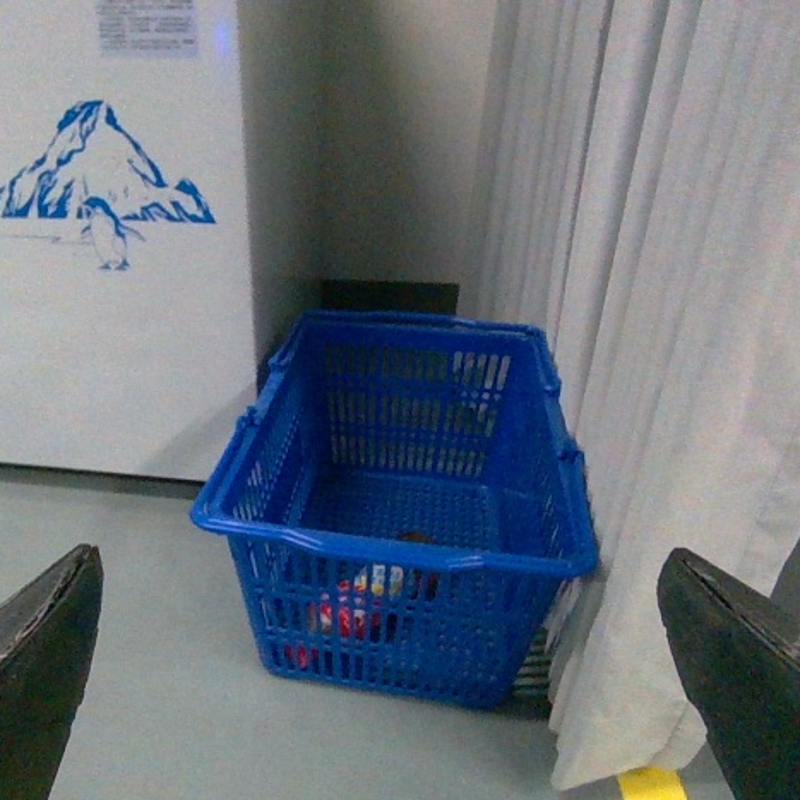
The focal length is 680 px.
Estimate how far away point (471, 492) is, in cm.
93.5
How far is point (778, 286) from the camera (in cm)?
34.1
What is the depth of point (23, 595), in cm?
8.5
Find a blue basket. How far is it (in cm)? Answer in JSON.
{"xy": [396, 489], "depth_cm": 94.2}
